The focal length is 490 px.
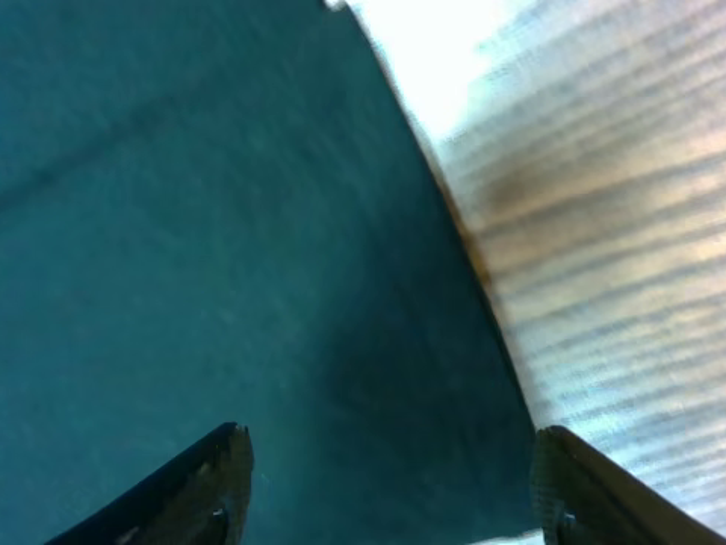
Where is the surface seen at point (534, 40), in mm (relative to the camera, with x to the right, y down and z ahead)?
(41, -56, 115)

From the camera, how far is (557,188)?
123mm

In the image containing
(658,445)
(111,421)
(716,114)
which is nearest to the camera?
(716,114)

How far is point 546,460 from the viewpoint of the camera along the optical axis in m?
0.088

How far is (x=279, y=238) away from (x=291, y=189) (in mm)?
14

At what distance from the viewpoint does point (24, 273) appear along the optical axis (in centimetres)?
15.9

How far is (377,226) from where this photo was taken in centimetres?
13.4

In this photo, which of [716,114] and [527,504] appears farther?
[527,504]

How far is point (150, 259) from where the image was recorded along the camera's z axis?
0.149m

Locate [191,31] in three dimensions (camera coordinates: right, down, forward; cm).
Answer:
(-4.5, -6.3, 12.9)

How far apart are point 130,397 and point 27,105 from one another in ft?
0.305

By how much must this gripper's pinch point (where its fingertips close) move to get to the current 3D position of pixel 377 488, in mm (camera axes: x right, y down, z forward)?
(0, 34, 61)

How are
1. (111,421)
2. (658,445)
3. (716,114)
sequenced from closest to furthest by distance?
(716,114) → (658,445) → (111,421)

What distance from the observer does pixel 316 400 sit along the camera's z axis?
0.497 ft

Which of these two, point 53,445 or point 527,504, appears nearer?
point 527,504

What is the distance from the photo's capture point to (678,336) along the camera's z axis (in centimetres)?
12.6

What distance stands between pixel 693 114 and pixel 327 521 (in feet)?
0.522

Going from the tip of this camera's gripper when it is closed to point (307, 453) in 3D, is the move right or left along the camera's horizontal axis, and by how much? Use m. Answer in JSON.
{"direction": "left", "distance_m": 0.023}

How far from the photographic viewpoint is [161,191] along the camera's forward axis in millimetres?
143

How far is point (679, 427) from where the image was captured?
0.435ft

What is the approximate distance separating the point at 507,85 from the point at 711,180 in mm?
56

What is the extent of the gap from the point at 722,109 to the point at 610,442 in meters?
0.093

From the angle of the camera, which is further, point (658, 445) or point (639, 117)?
point (658, 445)

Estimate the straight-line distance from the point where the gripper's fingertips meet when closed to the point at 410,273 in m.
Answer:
0.054

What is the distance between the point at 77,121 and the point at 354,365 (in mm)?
105

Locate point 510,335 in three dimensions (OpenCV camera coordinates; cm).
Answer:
(4.1, 1.8, 13.5)

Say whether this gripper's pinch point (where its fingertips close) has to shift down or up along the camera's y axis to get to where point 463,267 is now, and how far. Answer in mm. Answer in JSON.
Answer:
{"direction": "up", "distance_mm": 36}
